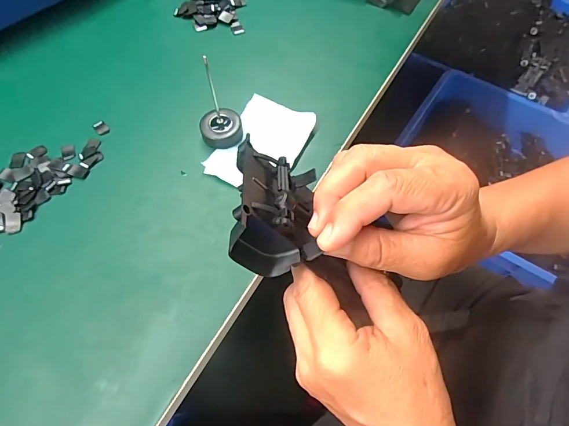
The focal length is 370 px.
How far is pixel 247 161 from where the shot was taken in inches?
8.04

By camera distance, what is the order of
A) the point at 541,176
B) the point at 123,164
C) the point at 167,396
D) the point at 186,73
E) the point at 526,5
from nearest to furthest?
the point at 167,396 < the point at 541,176 < the point at 123,164 < the point at 186,73 < the point at 526,5

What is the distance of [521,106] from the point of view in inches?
39.73

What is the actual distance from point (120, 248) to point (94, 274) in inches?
1.02

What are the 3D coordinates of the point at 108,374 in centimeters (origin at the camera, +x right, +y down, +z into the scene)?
(-11.6, 10.6, 24.2)

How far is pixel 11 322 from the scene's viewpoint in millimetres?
255

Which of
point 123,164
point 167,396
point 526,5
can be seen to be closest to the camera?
point 167,396

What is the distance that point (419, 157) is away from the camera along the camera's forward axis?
196 mm

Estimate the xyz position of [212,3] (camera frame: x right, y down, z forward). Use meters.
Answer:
(-0.084, -0.247, 0.432)

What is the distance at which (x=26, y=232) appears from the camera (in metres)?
0.290

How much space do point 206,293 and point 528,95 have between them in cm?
111.2

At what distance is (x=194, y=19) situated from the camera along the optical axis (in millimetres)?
421

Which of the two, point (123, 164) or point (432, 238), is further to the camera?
point (123, 164)

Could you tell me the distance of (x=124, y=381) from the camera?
240mm

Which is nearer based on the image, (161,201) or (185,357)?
(185,357)

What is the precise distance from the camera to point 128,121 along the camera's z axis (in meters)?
0.352

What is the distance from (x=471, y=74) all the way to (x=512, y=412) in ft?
3.283

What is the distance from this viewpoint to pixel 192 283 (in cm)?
27.2

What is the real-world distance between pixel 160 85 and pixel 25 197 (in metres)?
0.166

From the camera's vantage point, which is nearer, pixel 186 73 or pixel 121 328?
pixel 121 328

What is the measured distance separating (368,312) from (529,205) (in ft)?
0.453

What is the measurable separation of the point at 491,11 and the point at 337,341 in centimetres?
137.4

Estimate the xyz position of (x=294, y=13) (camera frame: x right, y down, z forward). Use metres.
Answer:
(0.012, -0.242, 0.443)
